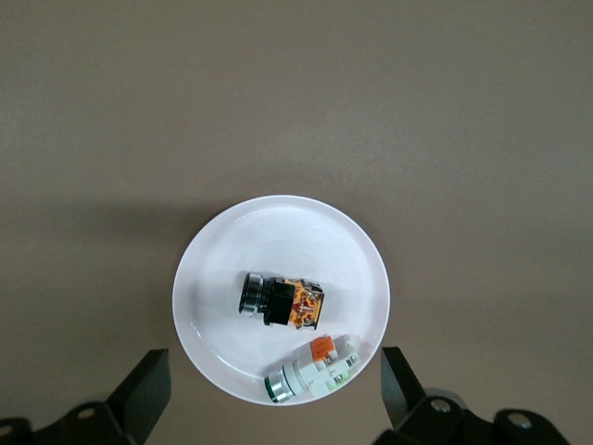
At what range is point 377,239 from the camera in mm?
322

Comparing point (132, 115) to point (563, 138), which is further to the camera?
point (563, 138)

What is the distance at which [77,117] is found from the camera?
0.966 ft

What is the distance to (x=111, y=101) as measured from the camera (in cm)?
29.5

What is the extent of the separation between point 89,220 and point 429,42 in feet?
1.077

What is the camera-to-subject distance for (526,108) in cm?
31.5

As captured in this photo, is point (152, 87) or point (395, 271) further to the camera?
point (395, 271)

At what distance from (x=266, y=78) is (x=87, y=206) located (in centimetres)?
18.7

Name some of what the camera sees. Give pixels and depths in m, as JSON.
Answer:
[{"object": "orange switch", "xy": [283, 300], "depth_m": 0.289}, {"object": "small white plate", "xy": [278, 232], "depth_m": 0.311}]

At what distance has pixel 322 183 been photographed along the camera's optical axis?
313 mm

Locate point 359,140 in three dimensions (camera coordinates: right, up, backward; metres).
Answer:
(0.052, 0.072, -0.310)

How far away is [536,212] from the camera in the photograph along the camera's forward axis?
0.326 m

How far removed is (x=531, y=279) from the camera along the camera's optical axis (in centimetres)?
33.3

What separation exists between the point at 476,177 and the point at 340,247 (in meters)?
0.138

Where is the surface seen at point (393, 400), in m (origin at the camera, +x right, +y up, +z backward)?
(0.034, -0.064, -0.129)

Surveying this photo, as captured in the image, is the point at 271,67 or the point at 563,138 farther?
the point at 563,138

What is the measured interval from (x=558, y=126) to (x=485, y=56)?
92 millimetres

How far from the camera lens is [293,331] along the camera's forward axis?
32.4 cm
